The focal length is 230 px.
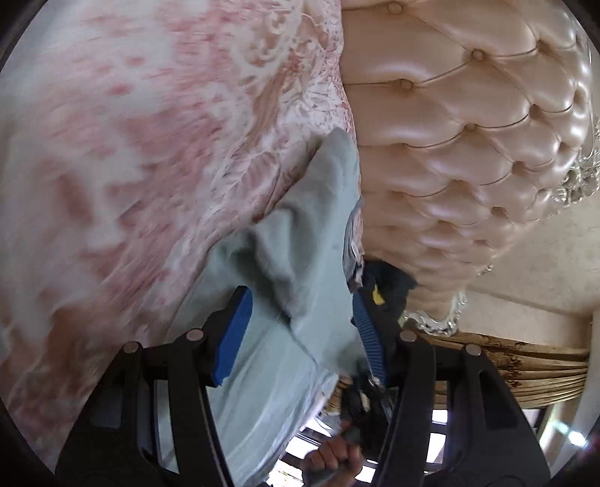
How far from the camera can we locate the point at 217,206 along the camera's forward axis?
130mm

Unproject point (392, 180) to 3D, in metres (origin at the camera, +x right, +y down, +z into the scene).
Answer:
(0.192, -0.124, 0.457)

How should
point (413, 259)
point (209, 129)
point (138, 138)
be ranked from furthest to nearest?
point (413, 259) > point (209, 129) > point (138, 138)

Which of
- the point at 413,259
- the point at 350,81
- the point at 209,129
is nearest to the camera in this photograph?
the point at 209,129

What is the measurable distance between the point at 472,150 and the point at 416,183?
0.486 feet

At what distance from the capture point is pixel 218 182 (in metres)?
0.127

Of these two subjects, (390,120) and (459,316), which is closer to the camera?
(390,120)

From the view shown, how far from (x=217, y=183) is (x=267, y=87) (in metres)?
0.083

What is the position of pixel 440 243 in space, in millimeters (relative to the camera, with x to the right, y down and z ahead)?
(380, 16, 558)

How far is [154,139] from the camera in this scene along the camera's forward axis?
0.262ft

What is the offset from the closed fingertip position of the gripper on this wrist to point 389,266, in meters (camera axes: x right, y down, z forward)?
(0.298, 0.062, 0.622)

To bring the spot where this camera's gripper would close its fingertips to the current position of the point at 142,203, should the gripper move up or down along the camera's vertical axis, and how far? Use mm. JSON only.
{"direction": "up", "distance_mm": 50}

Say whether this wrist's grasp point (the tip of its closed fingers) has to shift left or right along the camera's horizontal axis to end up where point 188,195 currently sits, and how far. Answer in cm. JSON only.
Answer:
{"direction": "left", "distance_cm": 5.9}

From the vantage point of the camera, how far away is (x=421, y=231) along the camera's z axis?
1.811ft

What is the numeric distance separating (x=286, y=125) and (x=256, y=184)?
0.064 metres

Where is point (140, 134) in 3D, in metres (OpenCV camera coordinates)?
(-0.068, -0.044, 0.072)

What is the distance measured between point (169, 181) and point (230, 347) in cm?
8.0

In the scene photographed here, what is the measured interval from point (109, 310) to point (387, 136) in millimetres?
444

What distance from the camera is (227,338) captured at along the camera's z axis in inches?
2.97

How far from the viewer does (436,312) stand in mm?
972

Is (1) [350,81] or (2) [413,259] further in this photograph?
(2) [413,259]

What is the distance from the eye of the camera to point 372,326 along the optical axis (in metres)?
0.082

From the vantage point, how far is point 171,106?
0.267ft

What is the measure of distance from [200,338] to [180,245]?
0.189 feet

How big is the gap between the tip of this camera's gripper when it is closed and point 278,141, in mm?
121

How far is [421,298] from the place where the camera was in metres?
0.888

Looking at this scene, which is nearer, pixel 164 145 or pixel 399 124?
pixel 164 145
